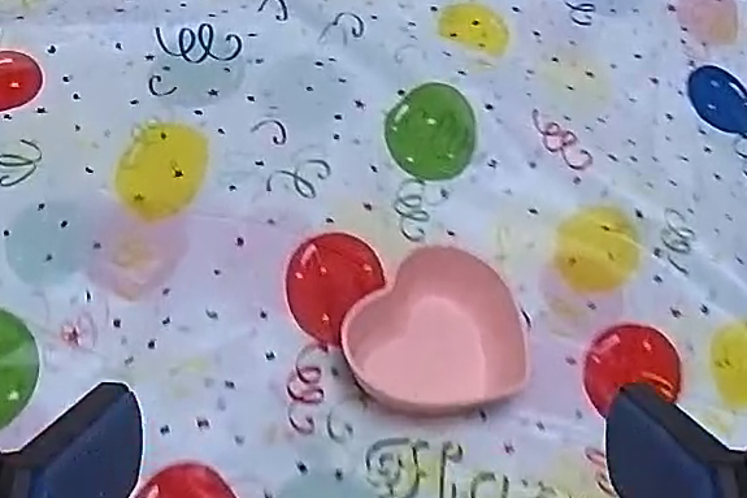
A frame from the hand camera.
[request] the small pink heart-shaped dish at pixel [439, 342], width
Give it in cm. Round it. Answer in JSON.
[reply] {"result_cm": 7}
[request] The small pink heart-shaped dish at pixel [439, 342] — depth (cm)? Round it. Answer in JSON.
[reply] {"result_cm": 37}
